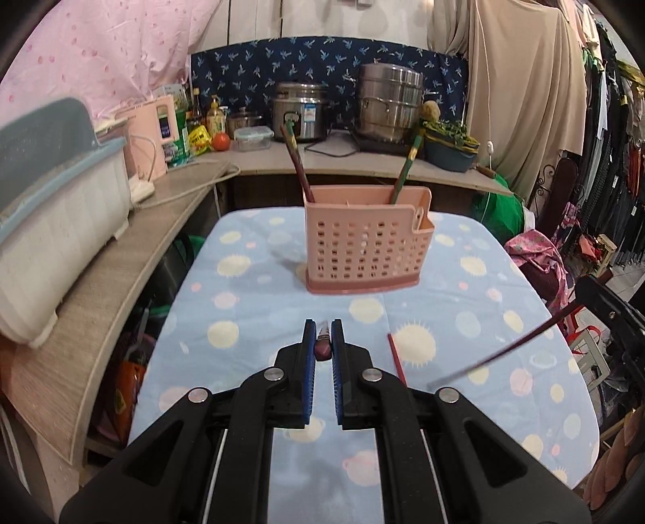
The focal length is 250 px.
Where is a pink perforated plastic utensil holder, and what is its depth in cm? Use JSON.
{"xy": [363, 242], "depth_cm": 32.5}
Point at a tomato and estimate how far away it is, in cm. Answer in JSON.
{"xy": [220, 142], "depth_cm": 84.4}
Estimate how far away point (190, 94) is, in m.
0.96
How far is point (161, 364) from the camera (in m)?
0.26
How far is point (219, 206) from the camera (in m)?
0.76
